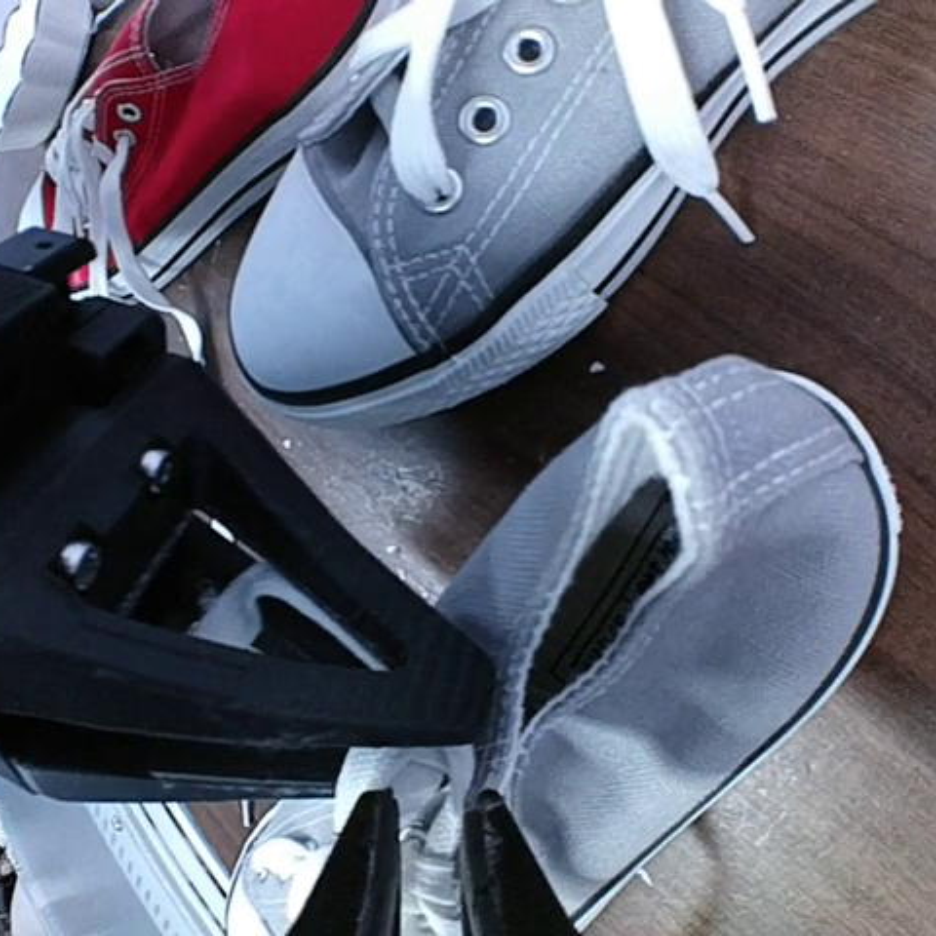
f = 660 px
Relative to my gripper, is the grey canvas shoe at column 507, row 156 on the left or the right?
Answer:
right
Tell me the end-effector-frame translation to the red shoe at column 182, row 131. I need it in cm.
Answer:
left by 8.1 cm, up by 11.1 cm and forward by 15.8 cm
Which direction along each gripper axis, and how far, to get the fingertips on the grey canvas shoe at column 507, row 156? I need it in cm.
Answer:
right by 1.4 cm, up by 9.3 cm and forward by 6.1 cm
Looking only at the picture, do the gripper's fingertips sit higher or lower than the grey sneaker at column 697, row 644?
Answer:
lower
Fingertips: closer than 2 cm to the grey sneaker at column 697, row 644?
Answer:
no
